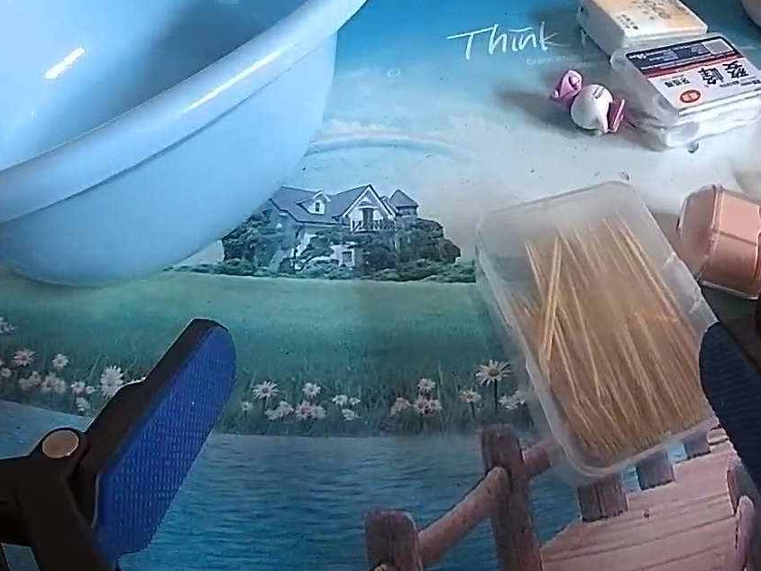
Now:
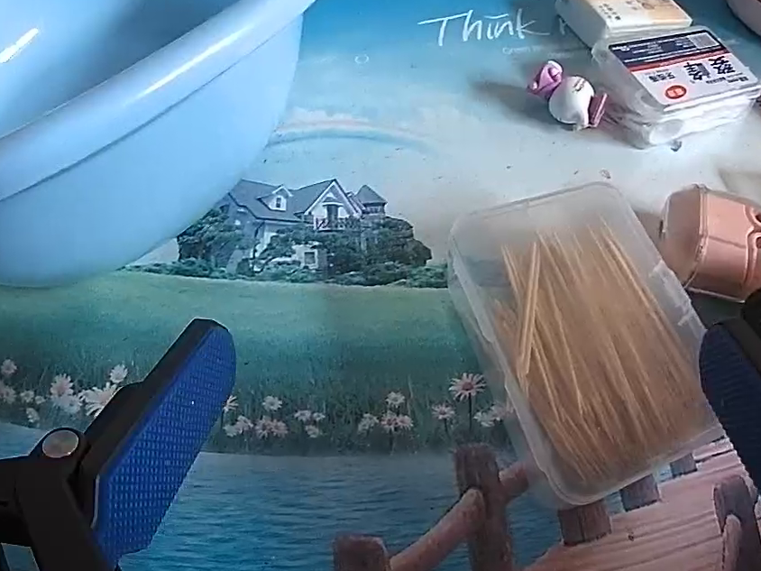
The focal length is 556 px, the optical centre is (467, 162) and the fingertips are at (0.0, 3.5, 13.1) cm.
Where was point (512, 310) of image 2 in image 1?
[535, 302]
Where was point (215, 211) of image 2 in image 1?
[257, 215]
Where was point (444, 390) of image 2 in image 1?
[471, 376]
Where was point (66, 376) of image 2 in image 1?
[116, 368]
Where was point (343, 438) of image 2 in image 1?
[376, 421]
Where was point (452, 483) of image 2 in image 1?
[478, 462]
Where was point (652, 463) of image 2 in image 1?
[667, 444]
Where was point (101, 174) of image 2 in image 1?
[148, 181]
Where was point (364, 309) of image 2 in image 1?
[397, 303]
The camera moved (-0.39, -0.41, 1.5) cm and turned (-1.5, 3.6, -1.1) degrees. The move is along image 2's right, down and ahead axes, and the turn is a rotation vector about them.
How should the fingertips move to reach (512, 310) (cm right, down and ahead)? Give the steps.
Match in image 1: (535, 302)
Lens distortion: small
Corrected for the turn = (535, 302) rotated by (1.5, -3.6, 1.1) degrees = (497, 287)
Parallax in y = 287 - 310 = -23 px
Pixels from centre = 287 - 162 = 125 px
Depth = (focal length * move down - pixels from centre * move ahead) / parallax = (556 * (-0.41) - 125 * 1.5) / (-23) = (-227.96 - 187.5) / (-23) = -415.46 / (-23) = 18.1 cm
Right of the camera ≈ 1.5 cm
Down from the camera ≈ 5.0 cm
Offset = (right, down, depth) - fingertips = (1.5, 5.0, 18.1) - (0.0, 3.5, 13.1) = (1.5, 1.5, 5.0) cm
Would the fingertips close on that exact spot? no
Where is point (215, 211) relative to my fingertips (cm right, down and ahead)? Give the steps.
Match in image 1: (257, 215)
Lens distortion: large, but it has little effect on this depth
Corrected for the turn = (257, 215) rotated by (1.5, -3.6, 1.1) degrees = (216, 197)
Parallax in y = 197 - 211 = -14 px
Pixels from centre = 197 - 162 = 35 px
Depth = (focal length * move down - pixels from centre * move ahead) / parallax = (556 * (-0.41) - 35 * 1.5) / (-14) = (-227.96 - 52.5) / (-14) = -280.46 / (-14) = 20.0 cm
Right of the camera ≈ -9.8 cm
Down from the camera ≈ 1.9 cm
Offset = (right, down, depth) - fingertips = (-9.8, 1.9, 20.0) - (0.0, 3.5, 13.1) = (-9.8, -1.6, 6.9) cm
Would the fingertips close on that exact spot? no
